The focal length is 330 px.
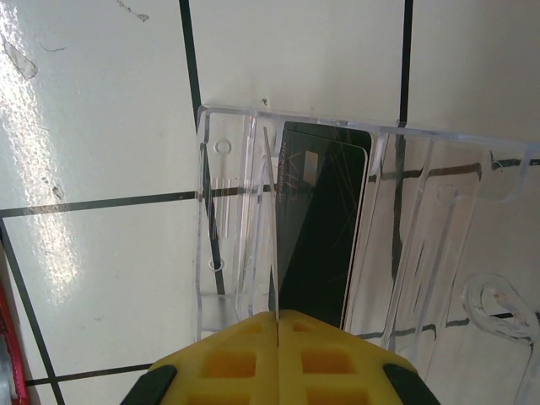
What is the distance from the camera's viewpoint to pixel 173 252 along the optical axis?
0.566 feet

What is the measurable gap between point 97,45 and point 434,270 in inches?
8.18

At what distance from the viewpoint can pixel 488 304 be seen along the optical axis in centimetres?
20.7

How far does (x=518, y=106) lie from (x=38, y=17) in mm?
227

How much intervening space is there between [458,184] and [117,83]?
17.8 cm

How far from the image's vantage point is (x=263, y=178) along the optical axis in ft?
0.544

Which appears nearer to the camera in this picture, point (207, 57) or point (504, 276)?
point (207, 57)

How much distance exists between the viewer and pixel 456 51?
0.159 m

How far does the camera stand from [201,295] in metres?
0.182

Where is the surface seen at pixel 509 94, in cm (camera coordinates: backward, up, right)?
(-16.8, 5.7, 12.2)

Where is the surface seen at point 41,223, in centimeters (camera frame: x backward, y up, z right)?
(-16.0, -0.8, -11.1)

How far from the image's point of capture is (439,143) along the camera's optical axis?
0.171 meters

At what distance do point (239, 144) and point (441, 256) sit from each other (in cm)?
13.3

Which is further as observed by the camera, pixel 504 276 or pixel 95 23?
pixel 504 276

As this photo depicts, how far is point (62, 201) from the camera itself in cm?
15.8

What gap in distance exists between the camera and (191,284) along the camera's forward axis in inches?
7.06

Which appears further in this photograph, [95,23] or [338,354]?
[95,23]
